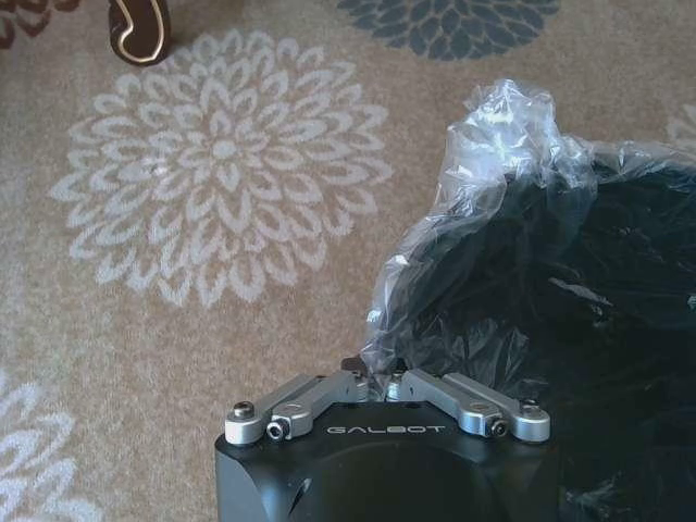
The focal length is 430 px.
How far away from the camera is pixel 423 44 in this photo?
64.8cm

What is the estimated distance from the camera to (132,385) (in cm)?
46.1

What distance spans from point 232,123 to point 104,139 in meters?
0.177

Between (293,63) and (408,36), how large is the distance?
18.3 cm

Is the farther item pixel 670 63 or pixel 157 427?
pixel 670 63

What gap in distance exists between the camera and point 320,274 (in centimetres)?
50.8

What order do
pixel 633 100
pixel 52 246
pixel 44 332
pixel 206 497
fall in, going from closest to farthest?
pixel 206 497 < pixel 44 332 < pixel 52 246 < pixel 633 100

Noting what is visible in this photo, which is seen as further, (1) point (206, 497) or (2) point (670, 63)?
(2) point (670, 63)

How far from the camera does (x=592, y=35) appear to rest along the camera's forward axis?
649mm

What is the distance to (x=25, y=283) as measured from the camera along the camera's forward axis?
508 millimetres

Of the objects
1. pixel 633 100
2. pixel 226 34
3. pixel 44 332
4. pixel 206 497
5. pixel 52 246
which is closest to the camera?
pixel 206 497

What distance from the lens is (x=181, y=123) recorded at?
1.955ft

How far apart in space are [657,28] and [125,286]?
2.775 feet

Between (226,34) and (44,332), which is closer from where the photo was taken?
(44,332)

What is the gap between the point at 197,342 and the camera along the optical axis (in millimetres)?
479

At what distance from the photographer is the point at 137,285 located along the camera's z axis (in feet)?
1.658

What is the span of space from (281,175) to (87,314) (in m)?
0.285

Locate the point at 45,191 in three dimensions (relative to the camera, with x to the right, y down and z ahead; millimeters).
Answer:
(-400, -99, 556)

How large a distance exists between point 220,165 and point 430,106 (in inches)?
11.89

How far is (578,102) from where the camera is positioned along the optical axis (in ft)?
1.972

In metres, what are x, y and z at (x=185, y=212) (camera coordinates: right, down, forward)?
(-0.209, -0.069, 0.542)

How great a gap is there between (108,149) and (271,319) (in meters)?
0.340

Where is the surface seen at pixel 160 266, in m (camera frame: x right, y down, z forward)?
(-0.229, 0.000, 0.514)
